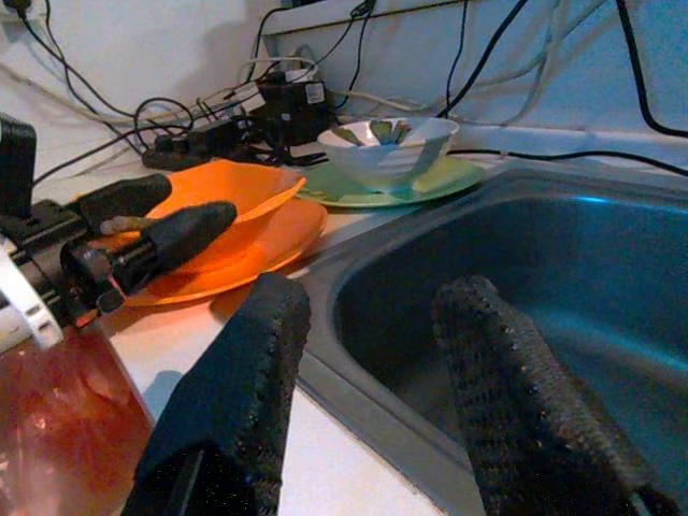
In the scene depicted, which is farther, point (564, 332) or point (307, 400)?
point (564, 332)

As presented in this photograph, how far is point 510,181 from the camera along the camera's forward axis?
49.8cm

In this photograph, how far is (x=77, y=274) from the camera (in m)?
0.23

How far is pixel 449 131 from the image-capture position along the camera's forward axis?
490mm

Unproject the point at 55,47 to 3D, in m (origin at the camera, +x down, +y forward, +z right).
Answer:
(-0.351, 0.743, -0.490)

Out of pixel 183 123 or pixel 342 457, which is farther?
pixel 183 123

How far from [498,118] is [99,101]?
0.71 m

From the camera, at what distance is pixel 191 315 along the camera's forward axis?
308 mm

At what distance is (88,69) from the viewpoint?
779 millimetres

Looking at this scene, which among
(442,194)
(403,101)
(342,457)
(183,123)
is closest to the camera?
(342,457)

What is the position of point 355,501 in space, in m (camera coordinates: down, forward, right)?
(0.098, 0.169, 0.006)

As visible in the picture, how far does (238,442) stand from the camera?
0.186 ft

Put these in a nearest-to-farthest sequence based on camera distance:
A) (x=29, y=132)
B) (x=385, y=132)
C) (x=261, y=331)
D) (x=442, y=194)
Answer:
(x=261, y=331)
(x=29, y=132)
(x=442, y=194)
(x=385, y=132)

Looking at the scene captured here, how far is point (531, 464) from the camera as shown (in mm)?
63

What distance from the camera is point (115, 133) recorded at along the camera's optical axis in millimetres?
835

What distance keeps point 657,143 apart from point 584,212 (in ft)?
0.38

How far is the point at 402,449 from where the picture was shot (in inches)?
7.38

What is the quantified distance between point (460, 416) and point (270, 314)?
0.145 feet

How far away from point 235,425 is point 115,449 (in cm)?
52.5

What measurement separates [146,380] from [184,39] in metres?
0.81

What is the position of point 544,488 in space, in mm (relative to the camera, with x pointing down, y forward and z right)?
(33, 60, 29)

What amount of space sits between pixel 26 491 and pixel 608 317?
0.63 meters

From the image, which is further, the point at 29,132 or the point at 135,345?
the point at 135,345
